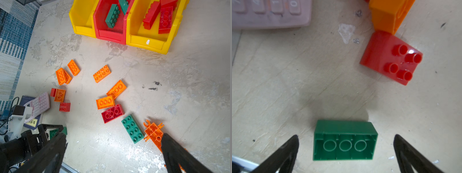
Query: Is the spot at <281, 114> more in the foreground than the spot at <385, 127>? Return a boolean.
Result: True
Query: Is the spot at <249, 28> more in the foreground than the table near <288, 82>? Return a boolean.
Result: True
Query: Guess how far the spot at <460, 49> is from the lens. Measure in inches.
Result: 4.5 inches.
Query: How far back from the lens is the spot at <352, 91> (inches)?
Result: 4.4 inches.
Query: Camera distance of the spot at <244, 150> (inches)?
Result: 4.4 inches.
